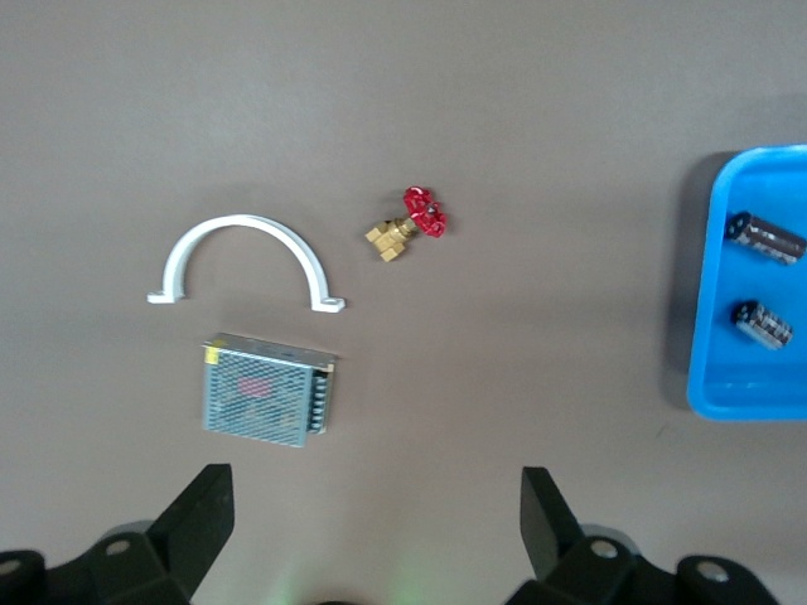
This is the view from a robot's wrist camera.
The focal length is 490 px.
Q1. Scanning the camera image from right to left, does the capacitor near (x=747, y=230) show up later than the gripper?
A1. no

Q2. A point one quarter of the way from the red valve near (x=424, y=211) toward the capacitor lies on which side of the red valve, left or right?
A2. right

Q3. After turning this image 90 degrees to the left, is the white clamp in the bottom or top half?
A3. bottom

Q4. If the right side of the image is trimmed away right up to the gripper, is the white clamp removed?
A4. no

